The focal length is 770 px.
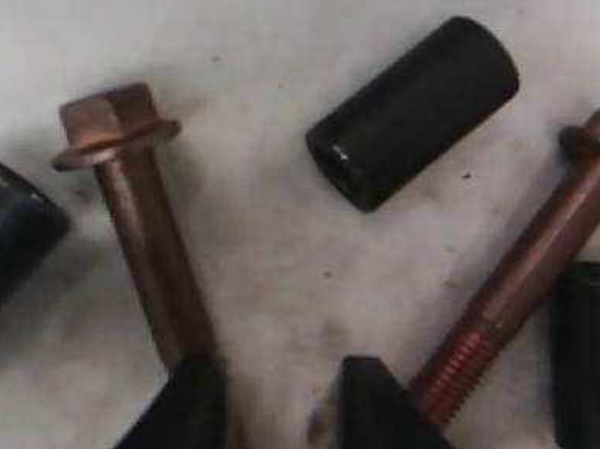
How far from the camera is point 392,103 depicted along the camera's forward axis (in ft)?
0.400

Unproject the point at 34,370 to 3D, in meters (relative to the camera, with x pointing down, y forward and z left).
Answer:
(0.024, 0.125, 0.043)

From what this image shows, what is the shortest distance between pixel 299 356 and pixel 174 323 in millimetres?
26

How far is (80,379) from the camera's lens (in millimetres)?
127

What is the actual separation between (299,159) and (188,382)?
4.6cm

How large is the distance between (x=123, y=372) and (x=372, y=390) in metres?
0.047

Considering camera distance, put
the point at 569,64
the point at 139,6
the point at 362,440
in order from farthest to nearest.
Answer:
the point at 569,64 > the point at 139,6 > the point at 362,440

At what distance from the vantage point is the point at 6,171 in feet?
0.370

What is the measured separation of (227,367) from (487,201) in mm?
56

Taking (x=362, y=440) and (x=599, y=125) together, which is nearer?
(x=362, y=440)

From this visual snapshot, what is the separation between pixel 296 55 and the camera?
5.10 inches

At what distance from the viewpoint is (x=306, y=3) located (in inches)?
5.07

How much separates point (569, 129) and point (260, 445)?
0.079 meters

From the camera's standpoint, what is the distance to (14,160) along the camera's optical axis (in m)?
0.120

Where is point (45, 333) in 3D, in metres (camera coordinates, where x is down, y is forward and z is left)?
(0.018, 0.124, 0.041)

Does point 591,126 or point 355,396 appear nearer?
point 355,396

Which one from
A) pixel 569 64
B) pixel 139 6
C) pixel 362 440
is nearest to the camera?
pixel 362 440

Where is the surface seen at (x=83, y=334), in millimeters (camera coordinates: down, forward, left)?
(18, 126, 36)

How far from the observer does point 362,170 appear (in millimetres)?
121

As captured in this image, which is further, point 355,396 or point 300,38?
point 300,38

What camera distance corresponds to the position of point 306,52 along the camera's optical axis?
13.0 centimetres

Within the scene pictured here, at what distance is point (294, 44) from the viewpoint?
0.129 m

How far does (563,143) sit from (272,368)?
0.067 meters
